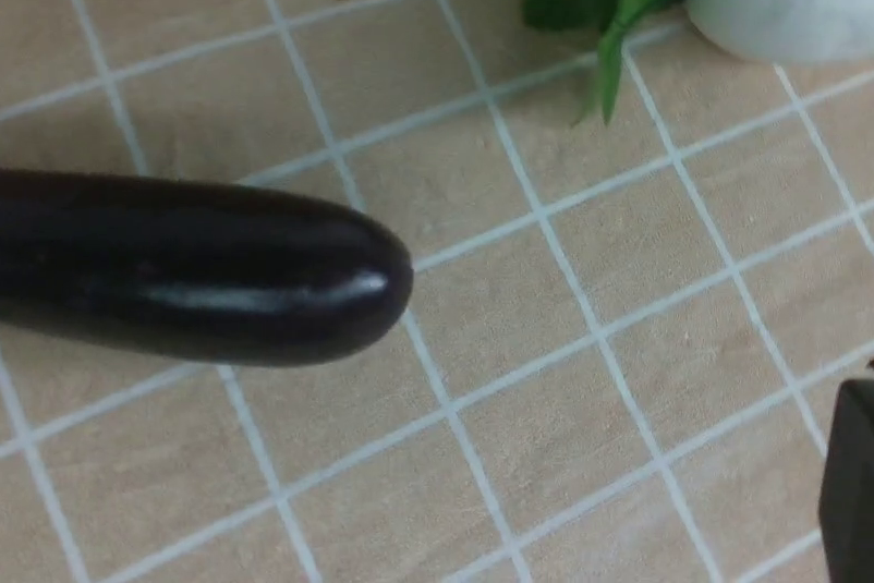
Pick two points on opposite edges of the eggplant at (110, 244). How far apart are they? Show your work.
True size ~ 3.8 cm
Opposite edges: (101, 344), (117, 175)
Size in pixels = sqrt((117 - 101)**2 + (344 - 175)**2) = 170 px
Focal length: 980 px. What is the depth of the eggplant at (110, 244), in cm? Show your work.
Depth = focal length * true size / size in pixels = 980 * 3.8 / 170 = 21.9 cm
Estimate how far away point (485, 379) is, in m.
0.27
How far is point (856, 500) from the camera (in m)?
0.10
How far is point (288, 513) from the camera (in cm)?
25.2
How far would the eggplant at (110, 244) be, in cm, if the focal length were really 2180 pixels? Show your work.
Depth = focal length * true size / size in pixels = 2180 * 3.8 / 170 = 48.7 cm
